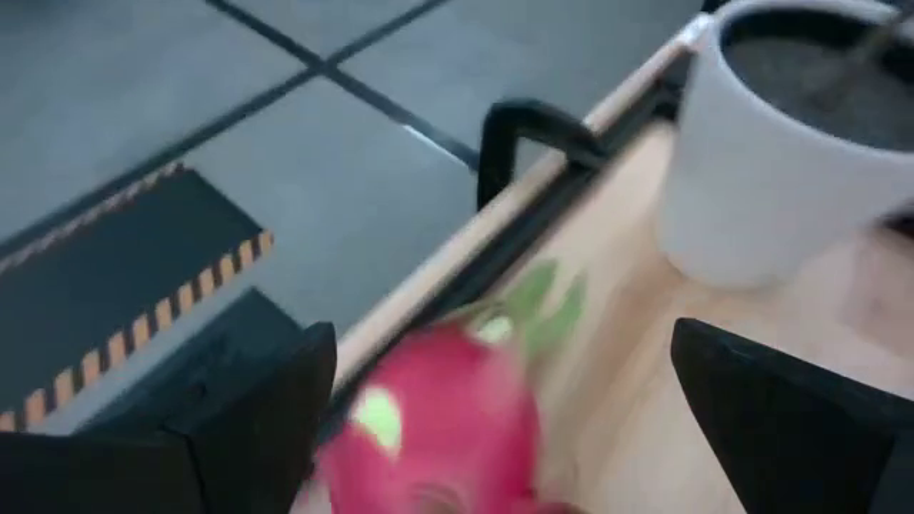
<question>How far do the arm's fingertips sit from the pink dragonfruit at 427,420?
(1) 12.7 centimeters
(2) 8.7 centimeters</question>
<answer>2</answer>
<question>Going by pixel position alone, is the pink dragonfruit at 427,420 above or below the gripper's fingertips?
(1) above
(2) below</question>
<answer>2</answer>
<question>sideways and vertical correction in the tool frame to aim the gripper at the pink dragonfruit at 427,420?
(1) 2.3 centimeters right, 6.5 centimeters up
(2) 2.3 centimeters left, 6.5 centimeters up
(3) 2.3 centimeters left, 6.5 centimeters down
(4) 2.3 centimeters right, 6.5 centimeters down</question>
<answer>3</answer>
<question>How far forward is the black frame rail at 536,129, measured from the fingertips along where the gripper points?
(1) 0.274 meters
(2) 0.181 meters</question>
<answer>1</answer>
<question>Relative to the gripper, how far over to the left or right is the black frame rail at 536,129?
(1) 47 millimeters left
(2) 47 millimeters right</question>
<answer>2</answer>
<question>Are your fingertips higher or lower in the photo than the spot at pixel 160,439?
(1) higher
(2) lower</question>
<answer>1</answer>
